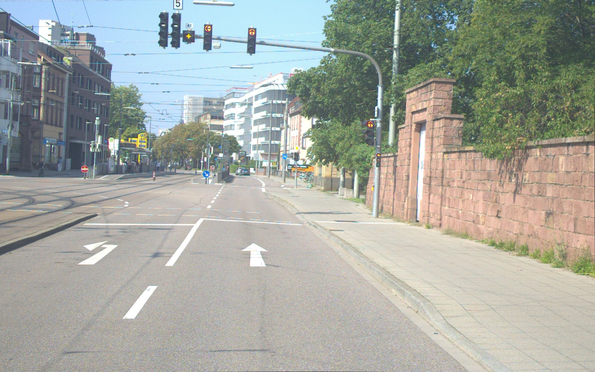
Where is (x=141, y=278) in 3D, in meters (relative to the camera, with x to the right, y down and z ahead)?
(-2.12, 1.32, 14.58)

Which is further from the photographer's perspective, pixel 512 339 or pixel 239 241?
pixel 239 241

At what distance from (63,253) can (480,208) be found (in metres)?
9.18

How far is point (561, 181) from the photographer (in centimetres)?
1692

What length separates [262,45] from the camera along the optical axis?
33555mm

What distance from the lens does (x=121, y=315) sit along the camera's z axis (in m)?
11.0

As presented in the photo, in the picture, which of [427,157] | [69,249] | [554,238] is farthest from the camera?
[427,157]

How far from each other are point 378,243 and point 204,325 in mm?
10203

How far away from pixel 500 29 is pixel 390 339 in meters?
24.8

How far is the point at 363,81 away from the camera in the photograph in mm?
42831

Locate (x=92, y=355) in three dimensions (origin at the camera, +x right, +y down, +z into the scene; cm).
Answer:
(-165, 140, 862)

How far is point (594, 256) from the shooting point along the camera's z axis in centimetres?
1496

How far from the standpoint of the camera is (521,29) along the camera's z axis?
110 feet

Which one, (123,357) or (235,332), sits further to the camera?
(235,332)

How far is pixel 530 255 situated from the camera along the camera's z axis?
1788 cm

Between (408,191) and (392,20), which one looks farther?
(392,20)

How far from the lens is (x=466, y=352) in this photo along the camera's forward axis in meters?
9.13

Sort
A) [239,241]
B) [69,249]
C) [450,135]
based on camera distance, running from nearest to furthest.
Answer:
1. [69,249]
2. [239,241]
3. [450,135]

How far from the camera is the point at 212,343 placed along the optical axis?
9.35m

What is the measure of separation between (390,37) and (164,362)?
1474 inches

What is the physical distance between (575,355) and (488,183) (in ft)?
44.1

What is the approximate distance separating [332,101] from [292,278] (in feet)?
110

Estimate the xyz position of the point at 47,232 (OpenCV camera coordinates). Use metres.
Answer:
(-5.11, 1.04, 21.89)
